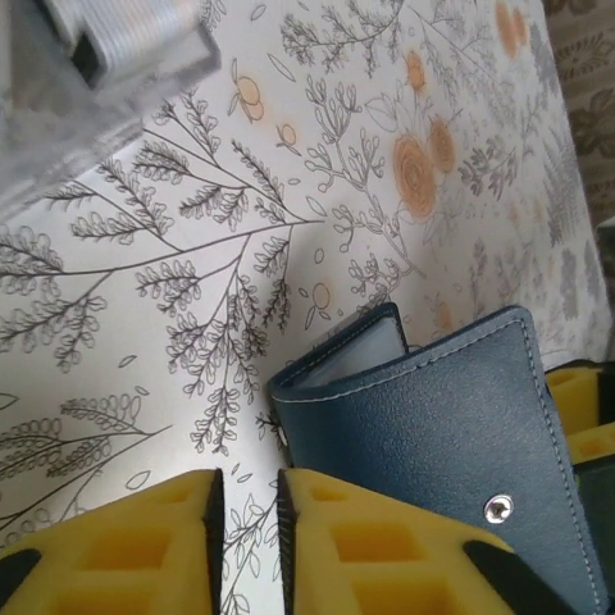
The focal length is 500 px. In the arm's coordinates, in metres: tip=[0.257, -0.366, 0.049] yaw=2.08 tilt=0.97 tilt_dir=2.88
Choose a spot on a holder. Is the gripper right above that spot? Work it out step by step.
Holder: at (442, 423)
Spot straight below the gripper: (151, 474)
Error right in the picture ≈ 0.057 m
Error up in the picture ≈ 0.010 m
Picture right, in the arm's axes = (cos(yaw), sin(yaw)) = (cos(2.08), sin(2.08)) = (-0.487, 0.873)
Picture up, in the arm's axes = (-sin(yaw), cos(yaw)) = (-0.873, -0.487)
Move = error right * picture right + error up * picture up = 0.057 * (-0.487, 0.873) + 0.010 * (-0.873, -0.487) = (-0.036, 0.045) m
Goal = tip + move = (0.257, -0.366) + (-0.036, 0.045) = (0.221, -0.321) m
Length of the move = sqrt((-0.036)^2 + 0.045^2) = 0.058 m
Lined up (within 0.02 m)? 0.058 >= 0.02, so no
